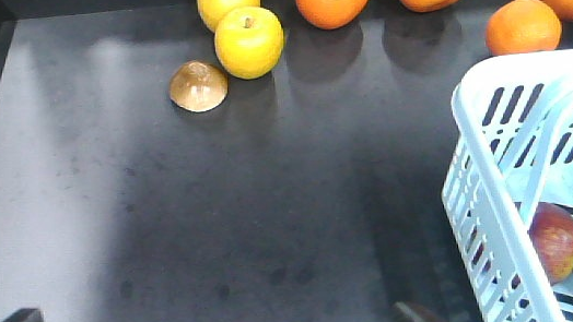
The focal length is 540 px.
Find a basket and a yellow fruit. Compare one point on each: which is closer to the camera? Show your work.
Basket: pixel (516, 159), depth: about 49.4 cm
Yellow fruit: pixel (248, 39), depth: about 60.6 cm
Depths: 49.4 < 60.6
Closer to the camera: basket
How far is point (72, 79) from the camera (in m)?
0.68
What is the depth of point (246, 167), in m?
0.58
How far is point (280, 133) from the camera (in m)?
0.60
